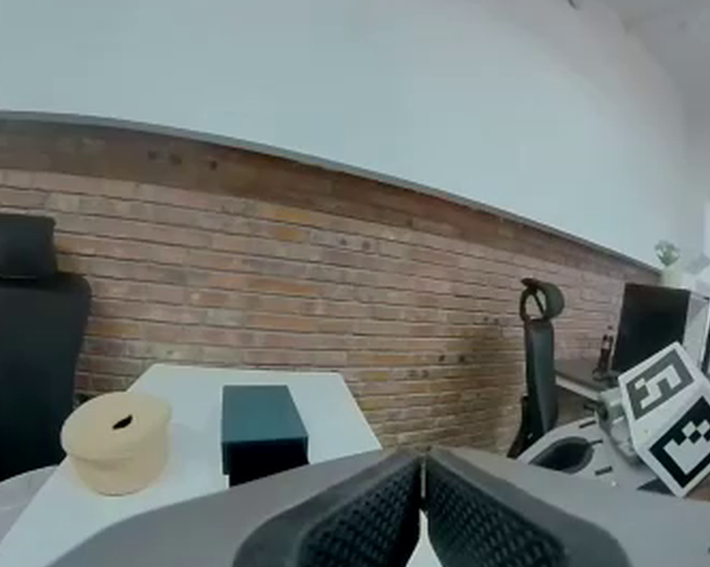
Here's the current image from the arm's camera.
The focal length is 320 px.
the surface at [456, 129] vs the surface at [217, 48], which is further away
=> surface at [456, 129]
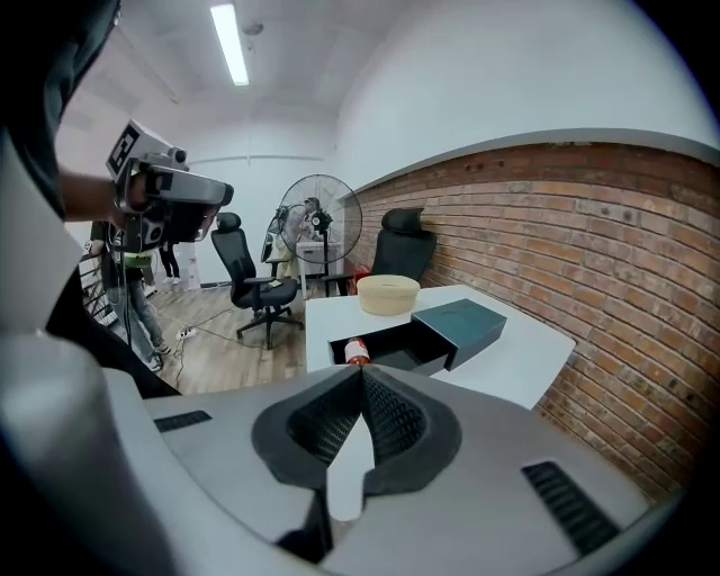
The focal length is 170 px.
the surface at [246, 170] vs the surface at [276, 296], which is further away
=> surface at [246, 170]
